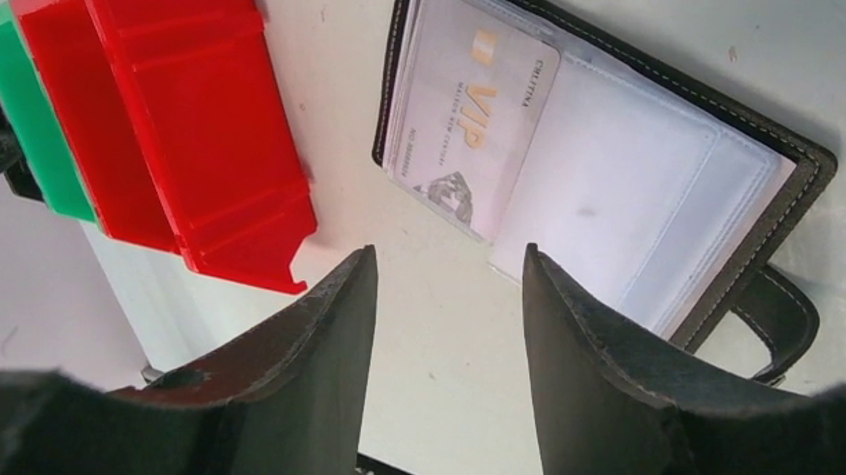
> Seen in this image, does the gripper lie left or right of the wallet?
left
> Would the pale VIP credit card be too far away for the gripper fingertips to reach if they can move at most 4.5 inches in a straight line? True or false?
false
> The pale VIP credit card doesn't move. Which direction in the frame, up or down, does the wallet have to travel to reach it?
up
